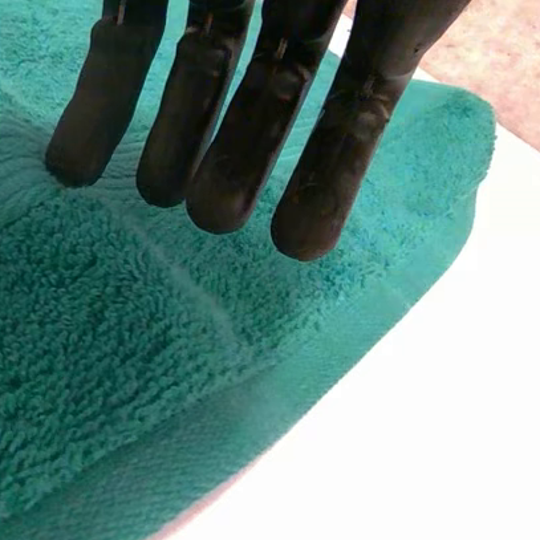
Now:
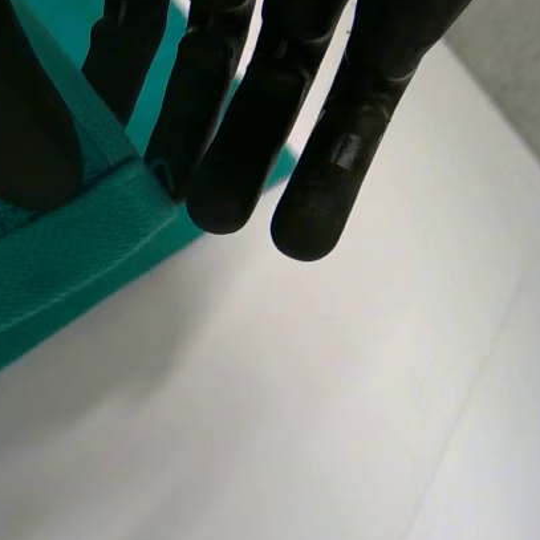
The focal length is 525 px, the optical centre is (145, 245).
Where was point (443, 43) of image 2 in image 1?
[496, 123]
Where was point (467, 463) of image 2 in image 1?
out of view
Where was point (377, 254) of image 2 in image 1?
out of view
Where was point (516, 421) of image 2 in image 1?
out of view
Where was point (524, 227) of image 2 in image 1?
out of view
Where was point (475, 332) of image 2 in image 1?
out of view
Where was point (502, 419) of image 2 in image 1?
out of view
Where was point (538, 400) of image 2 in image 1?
out of view
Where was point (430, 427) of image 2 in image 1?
out of view
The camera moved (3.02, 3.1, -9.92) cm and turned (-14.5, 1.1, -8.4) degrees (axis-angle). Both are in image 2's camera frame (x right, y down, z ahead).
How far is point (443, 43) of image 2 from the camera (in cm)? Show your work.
Match in image 1: (496, 123)
Lens distortion: small
Corrected for the turn = (496, 123) rotated by (14.5, -1.1, 8.4) degrees = (535, 33)
Disparity in x = 535 − 443 = 92 px
Pixels from centre = 535 − 145 = 390 px
Depth = (focal length × move right − pixels from centre × move ahead) ÷ disparity = (525 × 3.02 − 390 × (-9.92)) ÷ 92 = (1585.5 − (-3868.8)) ÷ 92 = 5454.3 ÷ 92 = 59.3 cm
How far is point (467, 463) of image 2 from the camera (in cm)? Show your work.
Match in image 1: out of view, so can't triangulate
Depth ≈ 28.5 cm
